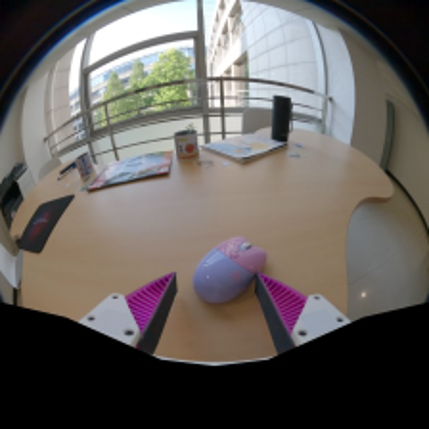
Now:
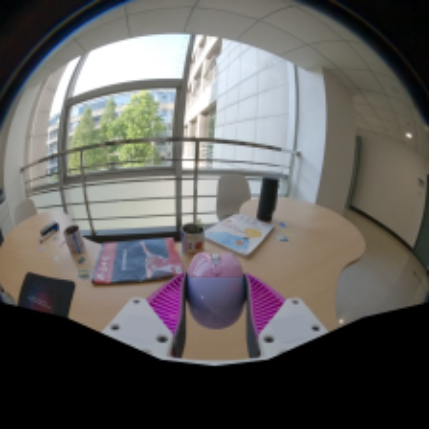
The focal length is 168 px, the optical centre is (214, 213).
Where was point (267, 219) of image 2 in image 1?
[281, 139]
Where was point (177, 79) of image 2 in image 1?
[193, 31]
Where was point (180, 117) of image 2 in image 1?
[202, 62]
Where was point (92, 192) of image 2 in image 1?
[120, 138]
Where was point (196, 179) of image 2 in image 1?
[223, 116]
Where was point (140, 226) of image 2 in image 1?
hidden
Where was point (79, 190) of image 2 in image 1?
[107, 139]
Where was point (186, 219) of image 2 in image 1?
hidden
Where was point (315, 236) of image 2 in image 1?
[334, 162]
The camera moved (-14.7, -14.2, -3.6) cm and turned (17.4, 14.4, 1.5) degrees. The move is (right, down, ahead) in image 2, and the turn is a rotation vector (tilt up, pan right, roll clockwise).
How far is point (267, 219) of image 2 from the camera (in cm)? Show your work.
Match in image 1: (281, 139)
Lens distortion: too large to triangulate
Depth by eye ≈ 78.3 cm
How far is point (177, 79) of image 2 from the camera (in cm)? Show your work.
Match in image 1: (193, 31)
Lens distortion: too large to triangulate
Depth by eye ≈ 132.9 cm
